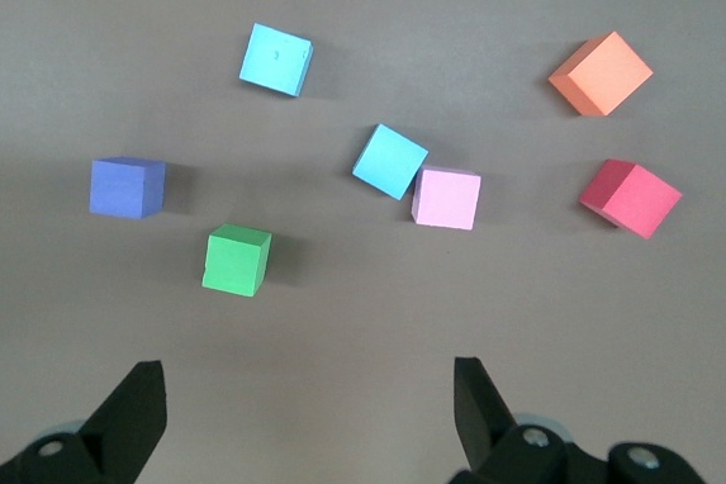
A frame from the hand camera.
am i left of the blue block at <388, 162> Yes
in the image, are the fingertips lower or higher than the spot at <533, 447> Higher
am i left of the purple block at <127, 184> No
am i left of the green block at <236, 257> No
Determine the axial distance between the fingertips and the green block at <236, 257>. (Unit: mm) About 362mm
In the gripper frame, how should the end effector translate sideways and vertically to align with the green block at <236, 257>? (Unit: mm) 100mm to the left, then 56mm down
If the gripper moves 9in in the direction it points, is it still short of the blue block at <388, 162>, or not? Yes
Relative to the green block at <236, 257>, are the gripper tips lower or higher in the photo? Lower
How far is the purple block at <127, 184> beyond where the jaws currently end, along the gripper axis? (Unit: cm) About 37.8cm
